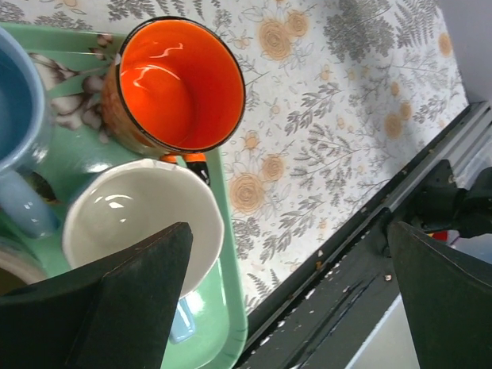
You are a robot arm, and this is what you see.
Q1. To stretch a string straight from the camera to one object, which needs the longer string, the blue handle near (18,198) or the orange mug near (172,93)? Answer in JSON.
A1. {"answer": "the orange mug"}

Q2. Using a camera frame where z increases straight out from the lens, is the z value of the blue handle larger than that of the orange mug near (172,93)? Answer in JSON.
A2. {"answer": "no"}

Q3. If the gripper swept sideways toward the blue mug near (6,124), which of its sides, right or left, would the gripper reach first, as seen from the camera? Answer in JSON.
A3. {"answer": "right"}

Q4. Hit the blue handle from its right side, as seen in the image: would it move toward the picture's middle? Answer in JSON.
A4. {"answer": "no"}

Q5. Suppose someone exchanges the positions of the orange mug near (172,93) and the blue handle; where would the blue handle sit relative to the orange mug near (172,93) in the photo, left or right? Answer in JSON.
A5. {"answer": "right"}

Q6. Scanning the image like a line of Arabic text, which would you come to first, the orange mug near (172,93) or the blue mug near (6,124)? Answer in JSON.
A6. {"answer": "the orange mug"}

